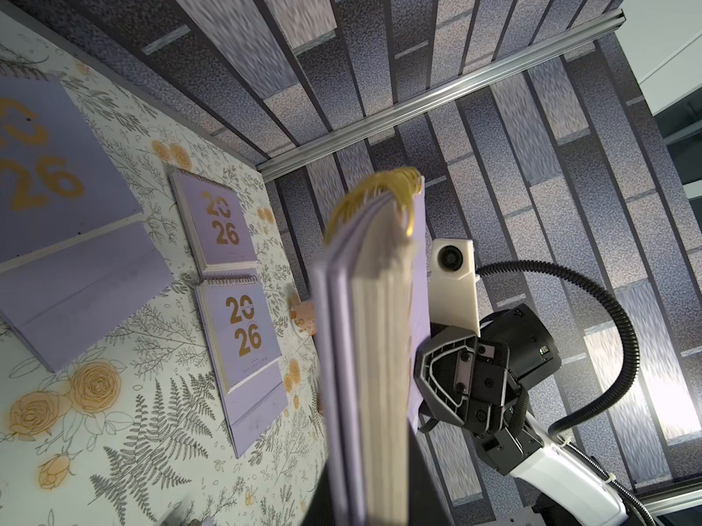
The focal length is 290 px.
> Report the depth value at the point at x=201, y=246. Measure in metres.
0.429 m.
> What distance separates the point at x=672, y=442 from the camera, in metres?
0.639 m.
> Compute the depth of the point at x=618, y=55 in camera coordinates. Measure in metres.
0.673 m.
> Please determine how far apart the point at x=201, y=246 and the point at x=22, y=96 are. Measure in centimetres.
20.6 cm.
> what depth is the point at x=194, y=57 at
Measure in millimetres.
452 mm.
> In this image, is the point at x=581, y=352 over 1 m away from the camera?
Nope.
